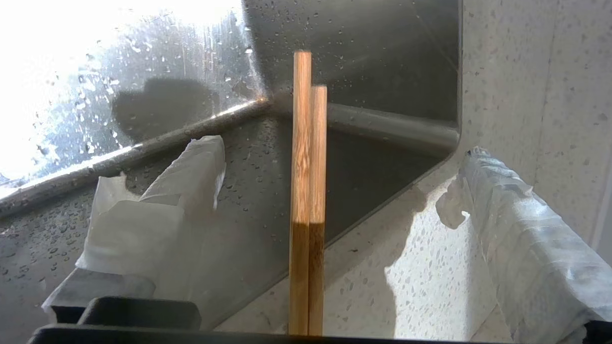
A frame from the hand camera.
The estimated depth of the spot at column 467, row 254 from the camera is 209 millimeters.
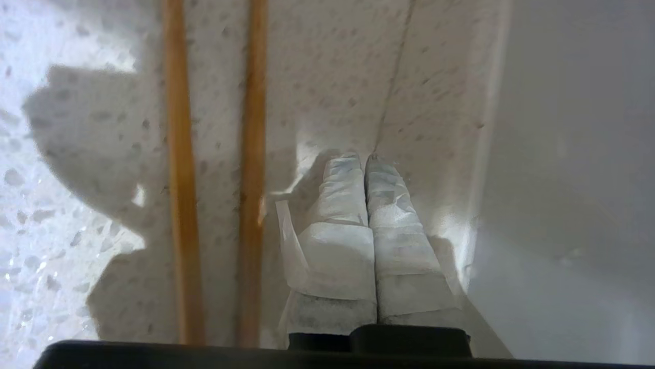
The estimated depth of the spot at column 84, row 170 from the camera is 88 millimeters.
